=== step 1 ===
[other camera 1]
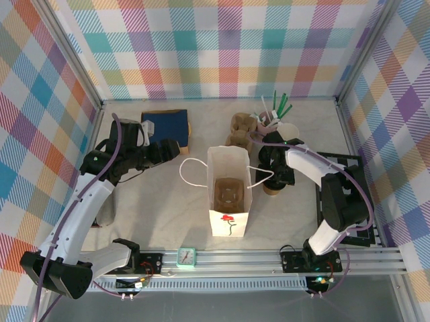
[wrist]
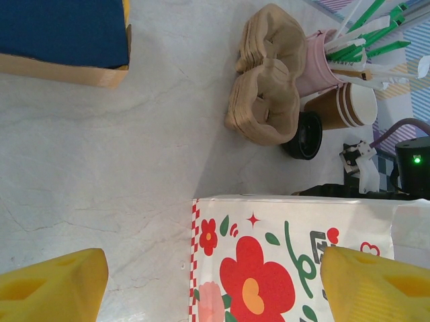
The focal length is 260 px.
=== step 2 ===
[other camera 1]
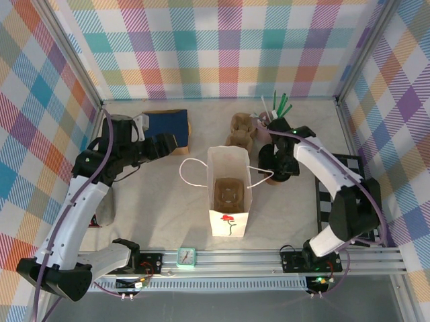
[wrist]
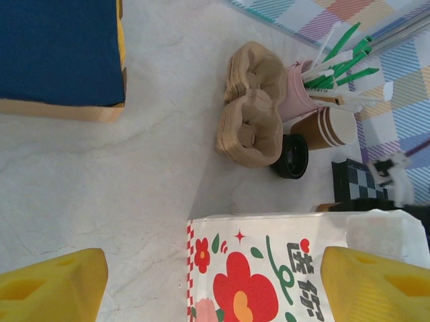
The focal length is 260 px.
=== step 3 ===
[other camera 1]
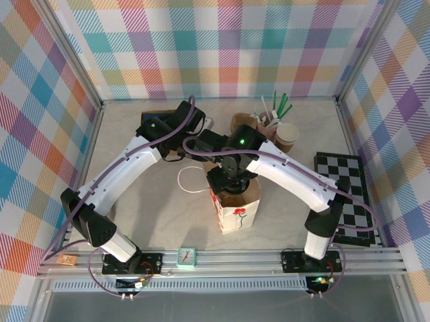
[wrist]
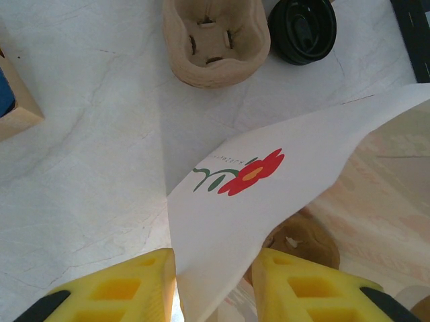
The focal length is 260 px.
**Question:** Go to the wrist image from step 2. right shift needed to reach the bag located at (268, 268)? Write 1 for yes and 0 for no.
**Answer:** 1

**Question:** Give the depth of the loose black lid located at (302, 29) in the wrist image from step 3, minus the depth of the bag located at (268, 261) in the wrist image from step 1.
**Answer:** 0.100 meters

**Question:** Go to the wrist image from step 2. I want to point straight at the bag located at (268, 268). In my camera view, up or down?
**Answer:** down

